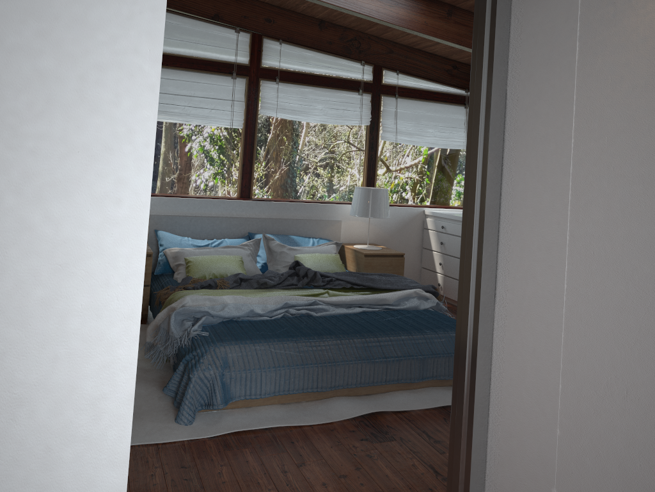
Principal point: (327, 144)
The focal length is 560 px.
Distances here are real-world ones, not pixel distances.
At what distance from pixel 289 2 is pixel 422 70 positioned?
5.77ft

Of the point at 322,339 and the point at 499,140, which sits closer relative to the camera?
the point at 499,140

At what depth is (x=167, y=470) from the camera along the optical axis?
7.44 feet

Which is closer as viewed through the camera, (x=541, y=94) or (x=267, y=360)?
(x=541, y=94)

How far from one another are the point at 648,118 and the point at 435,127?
5.23 meters

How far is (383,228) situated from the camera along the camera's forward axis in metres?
5.90

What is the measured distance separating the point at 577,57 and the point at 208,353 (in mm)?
2366

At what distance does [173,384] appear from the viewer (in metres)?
2.86

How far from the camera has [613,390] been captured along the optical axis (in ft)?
3.70

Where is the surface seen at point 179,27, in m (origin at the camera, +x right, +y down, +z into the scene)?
(-1.38, -1.09, 5.21)

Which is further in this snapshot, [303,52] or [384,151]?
[384,151]

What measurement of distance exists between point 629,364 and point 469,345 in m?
0.44

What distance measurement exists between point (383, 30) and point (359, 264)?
2.41 meters

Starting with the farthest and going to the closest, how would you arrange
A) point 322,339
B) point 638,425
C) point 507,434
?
point 322,339, point 507,434, point 638,425

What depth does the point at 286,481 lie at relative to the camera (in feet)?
7.37

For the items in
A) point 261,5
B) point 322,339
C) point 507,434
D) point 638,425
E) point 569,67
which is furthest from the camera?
point 261,5

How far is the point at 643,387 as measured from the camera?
42.1 inches

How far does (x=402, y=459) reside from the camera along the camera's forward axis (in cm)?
248

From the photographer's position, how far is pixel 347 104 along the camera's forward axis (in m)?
5.88

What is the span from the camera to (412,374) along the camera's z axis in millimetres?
3217

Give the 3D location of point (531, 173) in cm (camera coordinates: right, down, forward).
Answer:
(51, 7, 138)

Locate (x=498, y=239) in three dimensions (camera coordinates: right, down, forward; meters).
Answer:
(0.45, 0.25, 1.47)

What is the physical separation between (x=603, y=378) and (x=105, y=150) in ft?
3.62
